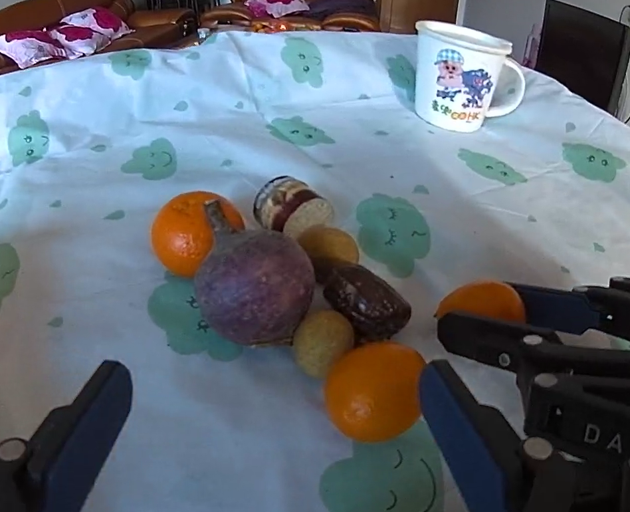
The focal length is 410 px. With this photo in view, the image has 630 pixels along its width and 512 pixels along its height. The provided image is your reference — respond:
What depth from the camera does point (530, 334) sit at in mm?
129

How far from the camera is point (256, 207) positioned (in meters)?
0.217

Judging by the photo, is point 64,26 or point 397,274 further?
point 64,26

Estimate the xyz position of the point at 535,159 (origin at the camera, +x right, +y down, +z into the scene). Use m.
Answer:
(0.214, -0.091, 0.342)

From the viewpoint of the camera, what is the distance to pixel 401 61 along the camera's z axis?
43.4cm

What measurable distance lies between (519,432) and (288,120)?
0.306 meters

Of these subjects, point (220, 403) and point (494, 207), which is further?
point (494, 207)

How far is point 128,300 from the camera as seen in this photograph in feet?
0.595

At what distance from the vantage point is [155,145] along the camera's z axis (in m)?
0.305

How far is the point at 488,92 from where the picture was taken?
35.1 centimetres

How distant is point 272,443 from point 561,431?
0.100 metres

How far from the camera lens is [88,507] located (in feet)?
0.351

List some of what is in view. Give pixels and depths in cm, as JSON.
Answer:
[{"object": "large purple fruit", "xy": [253, 295], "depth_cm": 14.6}, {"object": "dark brown fruit", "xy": [368, 300], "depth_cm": 16.1}]

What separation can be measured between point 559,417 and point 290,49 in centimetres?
40.5

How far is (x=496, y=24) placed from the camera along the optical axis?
3.068 meters

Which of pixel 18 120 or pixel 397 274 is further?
pixel 18 120

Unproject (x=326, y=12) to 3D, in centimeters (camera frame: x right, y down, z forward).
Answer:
(14.7, -211.2, 308.5)
